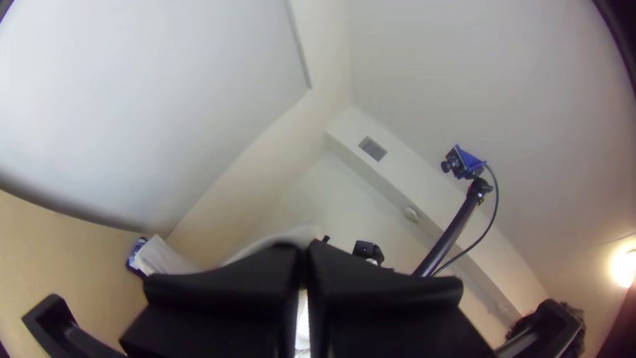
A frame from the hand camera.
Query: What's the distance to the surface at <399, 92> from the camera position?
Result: 1.336 m
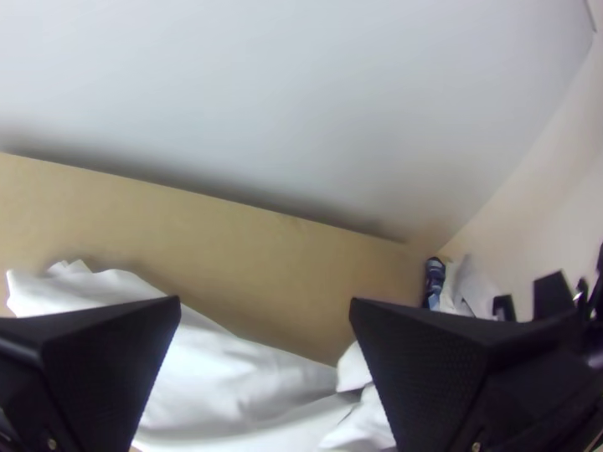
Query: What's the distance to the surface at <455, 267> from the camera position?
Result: 0.604 m
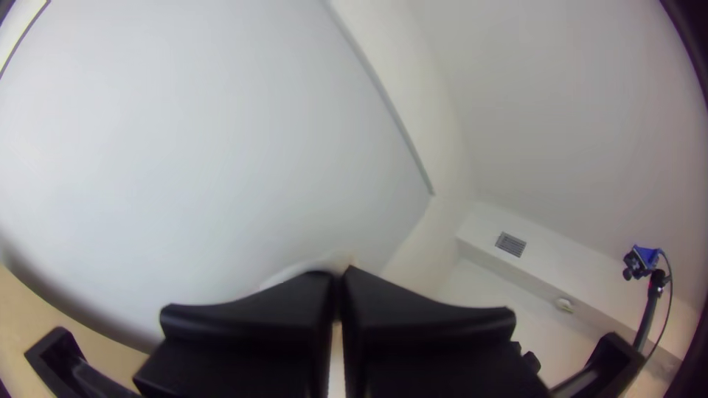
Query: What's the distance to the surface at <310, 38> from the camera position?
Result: 0.708 m
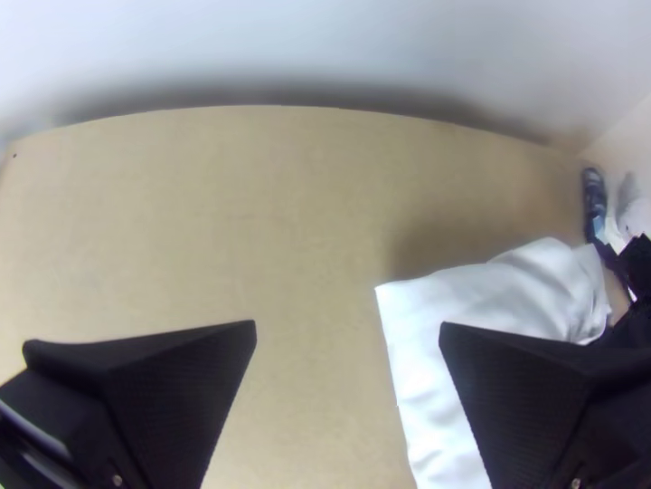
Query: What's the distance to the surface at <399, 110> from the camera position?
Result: 0.600 m
